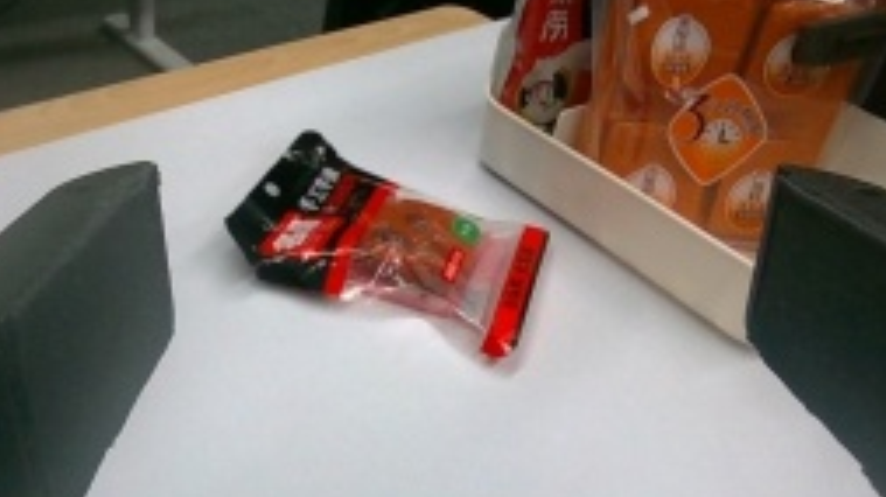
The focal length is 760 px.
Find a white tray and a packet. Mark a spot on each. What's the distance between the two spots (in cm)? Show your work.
White tray: pixel (873, 152), depth: about 43.0 cm
Packet: pixel (344, 236), depth: about 37.5 cm
Offset in the image plane: about 30.1 cm
Depth offset = 43.0 - 37.5 = 5.5 cm
Straight-line distance = sqrt(offset in the image plane^2 + depth offset^2) = sqrt(30.1^2 + 5.5^2) = 30.6 cm
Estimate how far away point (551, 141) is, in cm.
42.7
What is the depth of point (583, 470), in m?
0.31
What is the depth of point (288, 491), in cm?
28.1
